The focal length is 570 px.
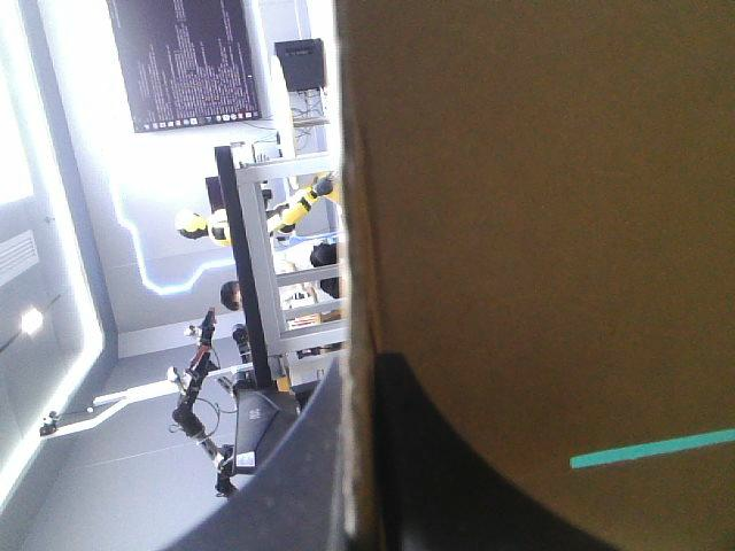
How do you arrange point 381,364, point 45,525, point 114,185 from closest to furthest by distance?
1. point 381,364
2. point 45,525
3. point 114,185

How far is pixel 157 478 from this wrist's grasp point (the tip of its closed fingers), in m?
3.995

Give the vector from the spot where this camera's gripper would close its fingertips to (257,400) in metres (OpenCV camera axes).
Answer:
(-0.281, 0.375, 1.392)

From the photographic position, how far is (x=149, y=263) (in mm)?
4923

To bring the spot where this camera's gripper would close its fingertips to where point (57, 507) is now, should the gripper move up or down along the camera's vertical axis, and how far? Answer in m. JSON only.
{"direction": "down", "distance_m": 1.549}

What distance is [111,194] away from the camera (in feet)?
15.444

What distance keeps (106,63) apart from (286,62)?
1467 millimetres

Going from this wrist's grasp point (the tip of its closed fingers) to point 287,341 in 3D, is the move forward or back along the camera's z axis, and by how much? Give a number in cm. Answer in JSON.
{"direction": "forward", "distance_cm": 130.8}

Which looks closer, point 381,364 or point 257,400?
point 381,364

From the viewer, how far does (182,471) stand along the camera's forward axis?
11.981 feet

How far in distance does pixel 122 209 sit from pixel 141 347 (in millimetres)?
1232

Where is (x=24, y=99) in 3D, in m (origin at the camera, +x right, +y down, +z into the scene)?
(-2.449, -1.074, 4.158)

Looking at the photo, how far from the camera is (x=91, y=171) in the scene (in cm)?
462.8

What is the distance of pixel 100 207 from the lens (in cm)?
471.7

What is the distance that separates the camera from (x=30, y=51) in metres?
4.178

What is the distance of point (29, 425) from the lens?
3.844 meters

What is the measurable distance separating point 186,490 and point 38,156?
265.0cm

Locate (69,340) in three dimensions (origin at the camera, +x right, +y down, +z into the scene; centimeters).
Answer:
(-225.7, 71.8, 441.1)

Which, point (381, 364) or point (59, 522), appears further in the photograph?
point (59, 522)

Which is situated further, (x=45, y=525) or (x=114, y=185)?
(x=114, y=185)

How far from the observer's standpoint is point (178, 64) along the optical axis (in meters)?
4.520

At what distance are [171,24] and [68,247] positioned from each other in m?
1.916

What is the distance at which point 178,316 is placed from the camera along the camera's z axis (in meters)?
5.104

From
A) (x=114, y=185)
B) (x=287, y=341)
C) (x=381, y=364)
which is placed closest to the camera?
(x=381, y=364)

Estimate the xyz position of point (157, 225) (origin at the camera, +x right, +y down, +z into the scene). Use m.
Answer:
(-1.741, -0.185, 4.844)

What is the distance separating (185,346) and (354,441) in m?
5.322

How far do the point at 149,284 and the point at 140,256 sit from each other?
10.22 inches
